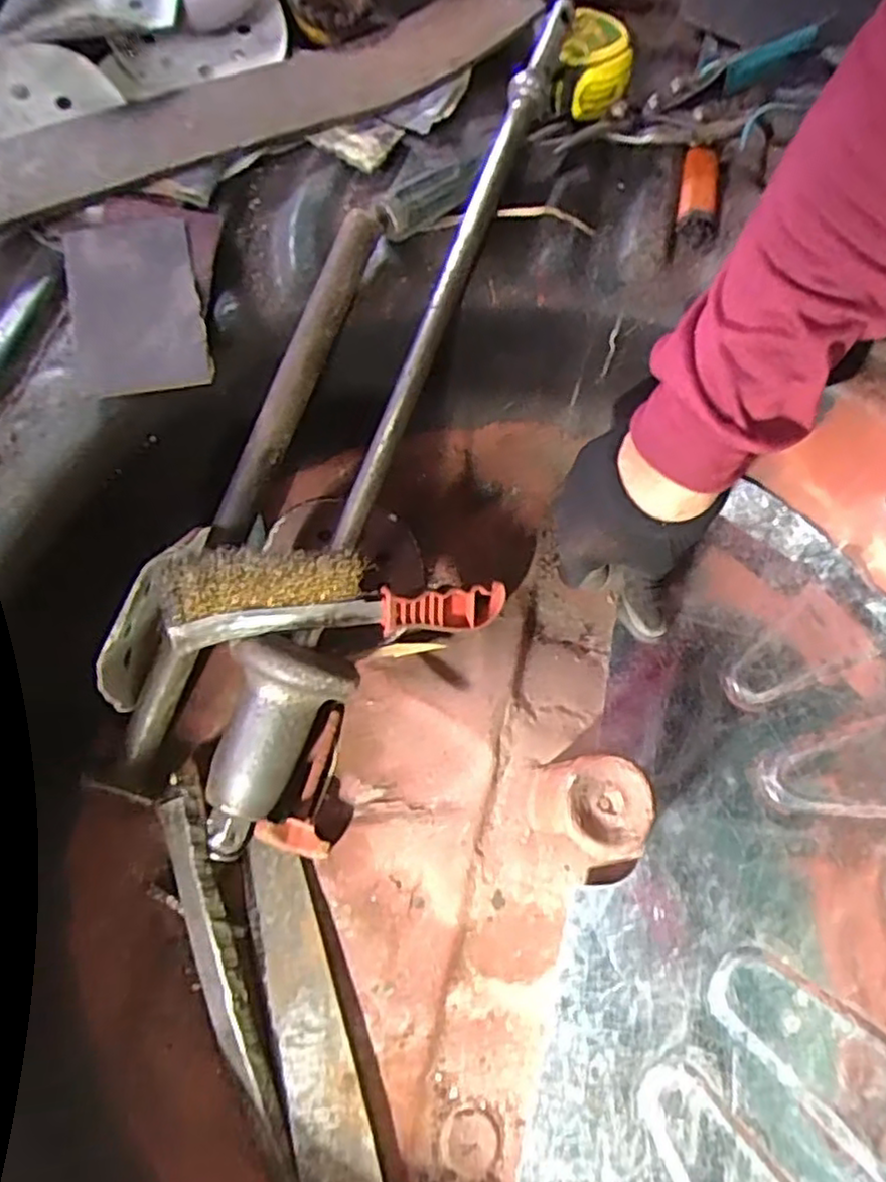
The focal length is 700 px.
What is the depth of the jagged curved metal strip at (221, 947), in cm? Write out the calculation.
Opposite edges: (179, 770), (280, 1181)
Actual size ~ 24.0 cm
Size in the image = sqrt((280 - 179)**2 + (1181 - 770)**2) = 423 px
Depth = focal length * actual size / size in the image = 700 * 24.0 / 423 = 39.7 cm
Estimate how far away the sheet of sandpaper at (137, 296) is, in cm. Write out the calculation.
Opposite edges: (124, 220), (149, 393)
Actual size ~ 10.0 cm
Size in the image = sqrt((149 - 124)**2 + (393 - 220)**2) = 175 px
Depth = focal length * actual size / size in the image = 700 * 10.0 / 175 = 40.0 cm
